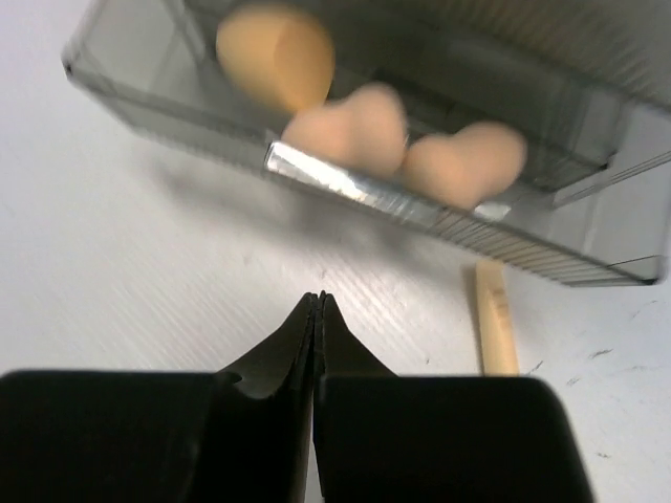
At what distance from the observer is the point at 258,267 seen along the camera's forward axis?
25.2cm

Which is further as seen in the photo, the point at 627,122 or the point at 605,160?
the point at 605,160

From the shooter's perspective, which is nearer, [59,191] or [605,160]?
[605,160]

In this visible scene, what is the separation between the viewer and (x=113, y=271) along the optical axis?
0.250 m

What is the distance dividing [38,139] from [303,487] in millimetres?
279

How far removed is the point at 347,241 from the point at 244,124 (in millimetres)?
101

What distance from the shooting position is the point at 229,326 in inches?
9.76

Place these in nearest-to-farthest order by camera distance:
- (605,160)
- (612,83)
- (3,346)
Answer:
(612,83) < (605,160) < (3,346)

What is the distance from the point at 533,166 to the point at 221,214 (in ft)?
0.634

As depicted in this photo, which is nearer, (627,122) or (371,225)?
(627,122)

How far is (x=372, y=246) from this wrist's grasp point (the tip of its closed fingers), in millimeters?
112

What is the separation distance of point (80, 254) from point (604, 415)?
1.101ft

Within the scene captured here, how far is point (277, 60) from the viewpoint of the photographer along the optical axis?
0.168 meters

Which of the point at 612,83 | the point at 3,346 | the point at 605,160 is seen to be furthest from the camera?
the point at 3,346

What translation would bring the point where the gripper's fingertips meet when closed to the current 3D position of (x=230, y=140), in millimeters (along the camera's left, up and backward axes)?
(37, 64, -18)

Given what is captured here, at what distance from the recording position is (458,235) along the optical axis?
0.182m

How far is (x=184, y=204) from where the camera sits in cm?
25.6

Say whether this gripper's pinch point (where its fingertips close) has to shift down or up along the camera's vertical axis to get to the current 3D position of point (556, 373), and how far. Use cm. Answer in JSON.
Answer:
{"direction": "down", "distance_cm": 5.4}

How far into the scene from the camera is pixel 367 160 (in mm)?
174

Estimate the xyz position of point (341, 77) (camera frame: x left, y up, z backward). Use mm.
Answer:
(-3, 99, -224)

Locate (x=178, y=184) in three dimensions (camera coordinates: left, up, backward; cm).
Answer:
(9.9, 4.6, -25.8)

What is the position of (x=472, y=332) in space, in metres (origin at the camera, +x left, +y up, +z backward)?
(-0.083, -0.046, -0.250)

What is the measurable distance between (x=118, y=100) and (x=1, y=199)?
0.152m

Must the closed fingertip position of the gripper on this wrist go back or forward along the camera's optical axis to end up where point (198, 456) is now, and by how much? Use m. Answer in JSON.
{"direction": "back", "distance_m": 0.116}

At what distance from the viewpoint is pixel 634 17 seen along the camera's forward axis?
0.414 ft

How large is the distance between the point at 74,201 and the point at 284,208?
0.132 m

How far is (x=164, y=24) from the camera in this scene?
21.8 centimetres
